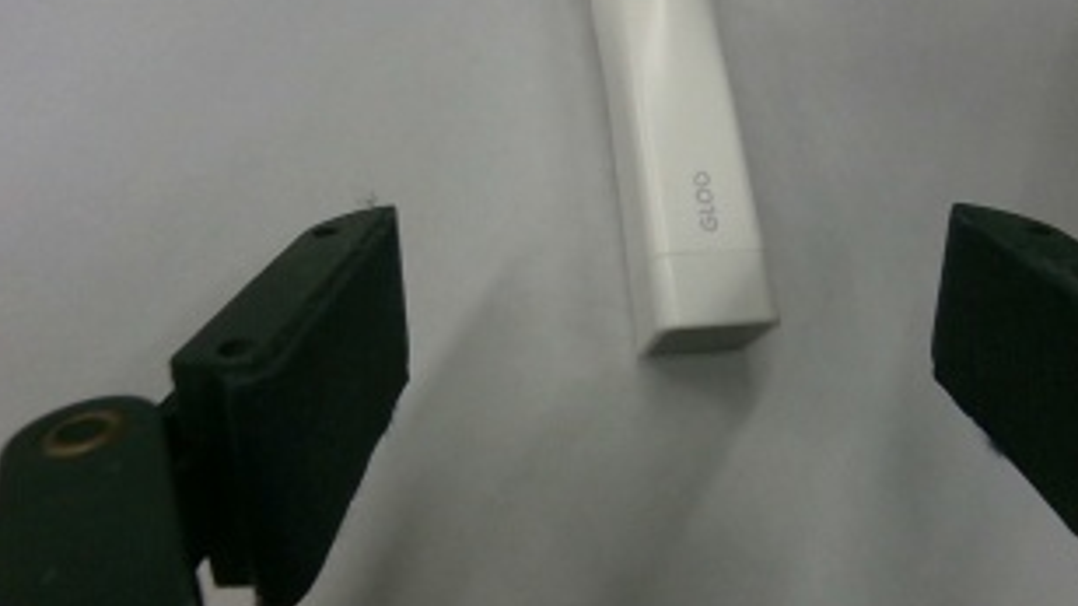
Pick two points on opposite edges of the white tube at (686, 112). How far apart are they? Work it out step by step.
True size ≈ 2.2 cm
Edges: (612, 123), (733, 106)
Size in pixels = √((733 - 612)² + (123 - 106)²) = 122 px
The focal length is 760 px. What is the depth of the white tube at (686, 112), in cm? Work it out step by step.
Depth = focal length × true size / size in pixels = 760 × 2.2 / 122 = 13.7 cm
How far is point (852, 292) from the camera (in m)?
0.145
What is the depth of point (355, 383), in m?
0.079
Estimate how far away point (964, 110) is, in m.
0.171
